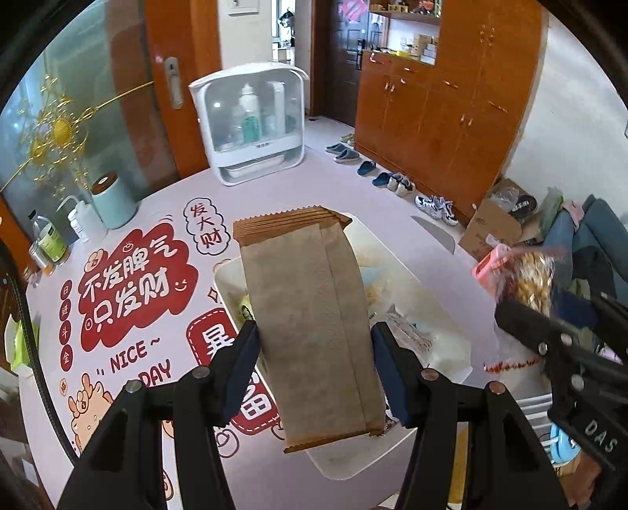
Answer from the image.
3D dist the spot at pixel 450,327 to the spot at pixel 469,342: 35 mm
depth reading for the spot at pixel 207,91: 385 mm
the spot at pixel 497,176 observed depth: 1169 mm
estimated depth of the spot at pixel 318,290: 113 mm
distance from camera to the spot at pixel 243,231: 123 mm
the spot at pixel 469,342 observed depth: 261 mm
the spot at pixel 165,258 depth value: 445 mm
